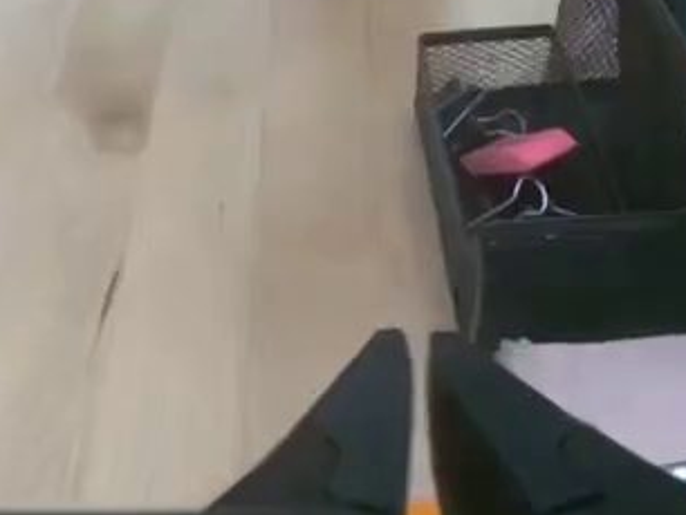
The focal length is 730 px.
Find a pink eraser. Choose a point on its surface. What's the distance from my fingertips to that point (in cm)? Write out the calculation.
Where the fingertips would meet: at (420, 379), depth ≈ 10.9 cm
Pink eraser: at (518, 155), depth ≈ 25.5 cm
Ahead = object depth - fingertip depth = 25.5 - 10.9 = 14.6 cm
Right of the fingertips ≈ 4.9 cm
Down from the fingertips ≈ -5.4 cm
Straight-line distance = √(ahead² + right² + down²) = √(14.6² + 4.9² + (-5.4)²) = 16.3 cm
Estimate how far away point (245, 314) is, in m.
0.260
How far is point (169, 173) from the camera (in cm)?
30.0
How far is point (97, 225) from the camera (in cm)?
28.5
